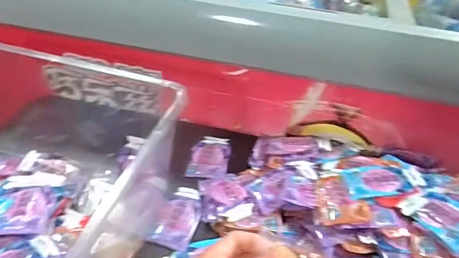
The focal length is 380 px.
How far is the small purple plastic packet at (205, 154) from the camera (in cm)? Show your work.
Edges: (185, 176), (229, 139)
Real span ≈ 7.4 cm
Apparent span = √((229 − 185)² + (176 − 139)²) = 57 px
Depth = focal length × real span / apparent span = 380 × 7.4 / 57 = 49.3 cm
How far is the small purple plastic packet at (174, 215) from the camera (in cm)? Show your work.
Edges: (195, 189), (166, 247)
Real span ≈ 7.1 cm
Apparent span = √((195 − 166)² + (247 − 189)²) = 65 px
Depth = focal length × real span / apparent span = 380 × 7.1 / 65 = 41.5 cm
